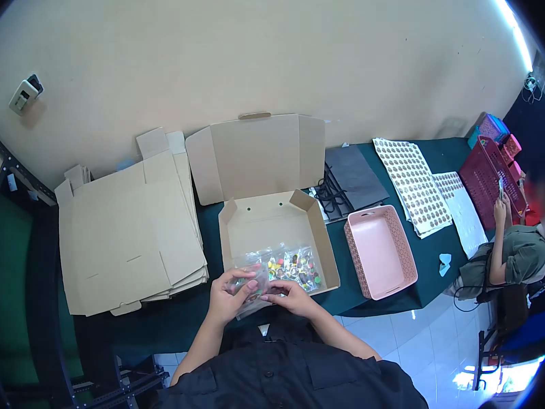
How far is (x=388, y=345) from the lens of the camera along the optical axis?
3.832 feet

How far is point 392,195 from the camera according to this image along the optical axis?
2.689 feet

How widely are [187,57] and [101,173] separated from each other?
20.79 inches

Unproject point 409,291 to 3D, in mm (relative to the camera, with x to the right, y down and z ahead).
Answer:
(538, 331, 631)

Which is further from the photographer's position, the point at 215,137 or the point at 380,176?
the point at 380,176

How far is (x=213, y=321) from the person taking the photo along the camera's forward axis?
332 mm

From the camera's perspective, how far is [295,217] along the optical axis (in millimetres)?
768

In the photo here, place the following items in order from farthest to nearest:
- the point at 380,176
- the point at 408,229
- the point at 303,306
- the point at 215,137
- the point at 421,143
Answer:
the point at 421,143, the point at 380,176, the point at 408,229, the point at 215,137, the point at 303,306

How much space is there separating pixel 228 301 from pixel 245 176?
20.23 inches

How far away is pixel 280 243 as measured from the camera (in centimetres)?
71.0

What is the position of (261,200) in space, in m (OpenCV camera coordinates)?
(-0.042, -0.014, 0.806)

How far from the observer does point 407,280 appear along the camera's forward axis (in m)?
0.64

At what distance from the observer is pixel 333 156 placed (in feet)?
2.87

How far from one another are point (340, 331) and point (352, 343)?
39 mm

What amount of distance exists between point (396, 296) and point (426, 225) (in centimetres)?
34.8

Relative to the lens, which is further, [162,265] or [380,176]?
[380,176]

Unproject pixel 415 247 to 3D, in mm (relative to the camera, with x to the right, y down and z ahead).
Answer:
(579, 169, 687)

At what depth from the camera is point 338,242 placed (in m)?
0.75

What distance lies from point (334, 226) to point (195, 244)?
513mm

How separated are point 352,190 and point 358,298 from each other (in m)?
0.42

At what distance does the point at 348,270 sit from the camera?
27.66 inches

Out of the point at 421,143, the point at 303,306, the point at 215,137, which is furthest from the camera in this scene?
the point at 421,143
